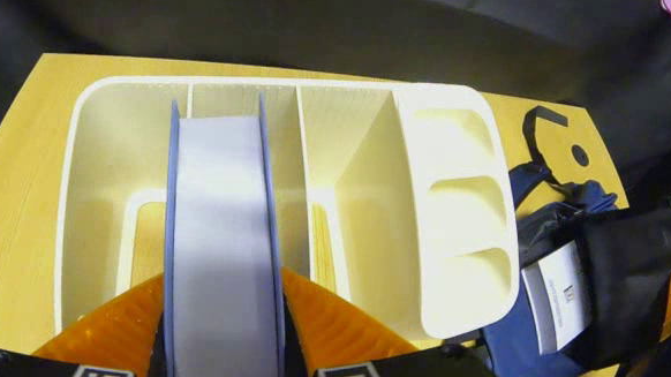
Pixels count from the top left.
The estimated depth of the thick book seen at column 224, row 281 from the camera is 4.7 inches.
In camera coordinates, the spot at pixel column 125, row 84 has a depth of 8.0 inches.
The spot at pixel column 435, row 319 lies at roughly 9.9 inches from the camera.
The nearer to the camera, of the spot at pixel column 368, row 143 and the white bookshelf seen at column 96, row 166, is the white bookshelf seen at column 96, row 166.
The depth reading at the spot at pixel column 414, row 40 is 18.6 inches.
